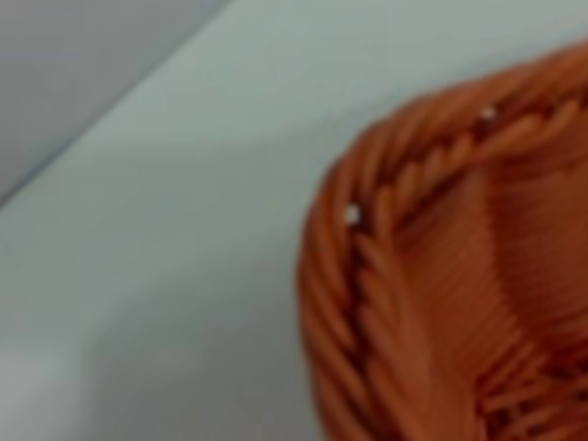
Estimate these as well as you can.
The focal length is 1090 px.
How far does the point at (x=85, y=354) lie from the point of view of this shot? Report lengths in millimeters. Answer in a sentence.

From the lens, the point at (x=85, y=354) is about 288 millimeters away.

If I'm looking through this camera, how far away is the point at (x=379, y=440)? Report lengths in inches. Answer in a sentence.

In camera coordinates, the point at (x=379, y=440) has a depth of 7.3 inches.

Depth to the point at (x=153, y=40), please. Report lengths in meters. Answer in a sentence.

The camera sees the point at (x=153, y=40) at a depth of 0.288 meters.

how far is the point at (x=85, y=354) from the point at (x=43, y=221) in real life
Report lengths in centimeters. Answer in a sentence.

The Euclidean distance from the point at (x=43, y=221) to the point at (x=85, y=354) measures 3.9 centimeters.

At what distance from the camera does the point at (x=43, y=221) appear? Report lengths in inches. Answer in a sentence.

In this image, the depth of the point at (x=43, y=221) is roughly 11.7 inches.

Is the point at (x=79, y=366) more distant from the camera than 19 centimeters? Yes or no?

Yes

